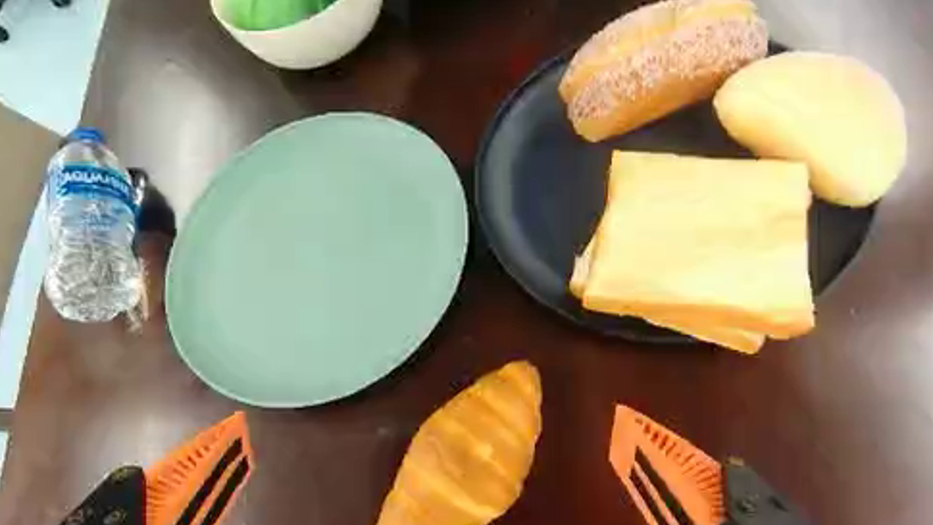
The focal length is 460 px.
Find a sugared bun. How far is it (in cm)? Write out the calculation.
Position in the image: (660, 60)
Edge pixels: (640, 9), (682, 108)
Apparent size = sqrt((682 - 640)^2 + (108 - 9)^2) = 108 px
Actual size ≈ 7.1 cm
Distance = focal length * actual size / apparent size = 460 * 7.1 / 108 = 30.2 cm
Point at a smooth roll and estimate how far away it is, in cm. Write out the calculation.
Position in the image: (816, 125)
Edge pixels: (746, 65), (900, 171)
Apparent size = sqrt((900 - 746)^2 + (171 - 65)^2) = 187 px
Actual size ≈ 10.7 cm
Distance = focal length * actual size / apparent size = 460 * 10.7 / 187 = 26.3 cm
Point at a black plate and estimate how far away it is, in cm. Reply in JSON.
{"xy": [526, 202], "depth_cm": 33.9}
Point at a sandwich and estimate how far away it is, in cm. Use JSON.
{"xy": [701, 245], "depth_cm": 25.9}
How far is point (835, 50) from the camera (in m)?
0.326
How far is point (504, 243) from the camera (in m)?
0.328
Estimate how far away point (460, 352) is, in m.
0.322
